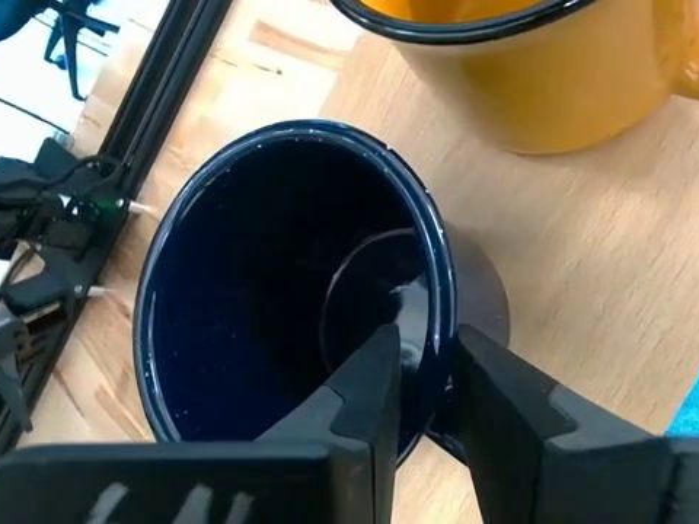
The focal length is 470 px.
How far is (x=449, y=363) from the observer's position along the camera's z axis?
9.8 cm

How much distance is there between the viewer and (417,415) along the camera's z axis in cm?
9.7

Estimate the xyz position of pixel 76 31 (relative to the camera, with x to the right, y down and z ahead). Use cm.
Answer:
(-125.1, -106.1, 225.6)

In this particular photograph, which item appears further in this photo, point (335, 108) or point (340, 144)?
point (335, 108)

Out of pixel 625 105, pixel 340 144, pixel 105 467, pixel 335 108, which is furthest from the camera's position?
pixel 335 108

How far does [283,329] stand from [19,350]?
30.4 cm

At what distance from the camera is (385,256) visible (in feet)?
0.579

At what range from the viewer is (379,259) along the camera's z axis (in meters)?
0.178

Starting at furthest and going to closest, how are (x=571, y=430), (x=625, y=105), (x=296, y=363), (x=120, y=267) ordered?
(x=120, y=267), (x=296, y=363), (x=625, y=105), (x=571, y=430)

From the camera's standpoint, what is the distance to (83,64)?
90.21 inches

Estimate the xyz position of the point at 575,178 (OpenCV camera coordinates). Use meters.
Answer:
(0.087, -0.032, 0.176)

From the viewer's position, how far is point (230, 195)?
5.81 inches

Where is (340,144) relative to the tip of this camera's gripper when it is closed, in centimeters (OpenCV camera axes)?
(-2.1, -4.9, 1.3)

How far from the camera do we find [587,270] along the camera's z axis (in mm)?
169

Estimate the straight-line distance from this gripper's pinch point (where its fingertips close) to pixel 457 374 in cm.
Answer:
1.5

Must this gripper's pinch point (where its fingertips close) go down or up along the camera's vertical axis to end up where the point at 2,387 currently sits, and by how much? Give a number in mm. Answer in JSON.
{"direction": "down", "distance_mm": 79}

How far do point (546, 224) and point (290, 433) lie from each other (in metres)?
0.150

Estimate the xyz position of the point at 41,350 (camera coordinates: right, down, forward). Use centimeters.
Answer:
(-35.4, 10.2, 56.9)

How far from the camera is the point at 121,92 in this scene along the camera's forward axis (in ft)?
2.016

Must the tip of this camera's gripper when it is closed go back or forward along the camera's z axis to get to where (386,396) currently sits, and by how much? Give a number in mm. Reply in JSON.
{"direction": "back", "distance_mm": 37}

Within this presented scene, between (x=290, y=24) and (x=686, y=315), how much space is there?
452mm

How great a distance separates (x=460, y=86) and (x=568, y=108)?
35mm

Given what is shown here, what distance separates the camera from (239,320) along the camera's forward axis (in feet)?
0.542

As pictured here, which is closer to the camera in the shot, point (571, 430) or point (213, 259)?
point (571, 430)

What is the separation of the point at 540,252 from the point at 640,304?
1.54 inches

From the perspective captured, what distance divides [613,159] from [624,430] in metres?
0.142

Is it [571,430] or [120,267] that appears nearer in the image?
[571,430]
